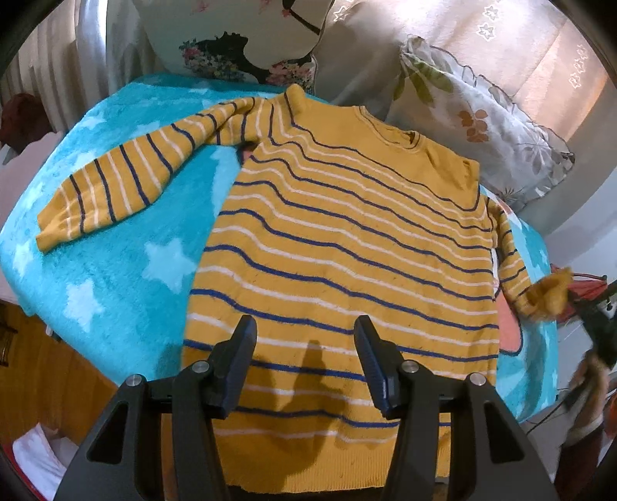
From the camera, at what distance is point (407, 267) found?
0.249 metres

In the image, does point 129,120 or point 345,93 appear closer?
point 129,120

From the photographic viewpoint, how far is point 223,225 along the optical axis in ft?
0.698

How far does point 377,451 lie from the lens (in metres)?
0.151

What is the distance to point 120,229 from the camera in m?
0.193

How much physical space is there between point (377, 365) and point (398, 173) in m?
0.309

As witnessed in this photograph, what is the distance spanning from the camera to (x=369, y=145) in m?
0.329

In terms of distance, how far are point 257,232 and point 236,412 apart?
15.8 cm

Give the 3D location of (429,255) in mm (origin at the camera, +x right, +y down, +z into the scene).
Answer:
(152, -4, 264)

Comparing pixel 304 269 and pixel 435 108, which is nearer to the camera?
pixel 304 269

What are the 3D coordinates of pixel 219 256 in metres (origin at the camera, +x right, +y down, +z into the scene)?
(-0.075, -0.002, 0.198)

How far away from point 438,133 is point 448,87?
0.107 m

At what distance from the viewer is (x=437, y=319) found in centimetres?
23.1

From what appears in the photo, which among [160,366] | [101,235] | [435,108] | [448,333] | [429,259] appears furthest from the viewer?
[435,108]

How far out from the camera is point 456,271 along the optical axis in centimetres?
27.2

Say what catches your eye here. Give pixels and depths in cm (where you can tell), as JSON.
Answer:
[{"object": "wooden floor", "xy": [50, 370]}, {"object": "yellow sweater", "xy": [339, 239], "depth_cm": 23.9}, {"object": "turquoise star blanket", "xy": [116, 262], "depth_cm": 17.9}]

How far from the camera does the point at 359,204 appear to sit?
271 millimetres

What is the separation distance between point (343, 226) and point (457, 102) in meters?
0.344
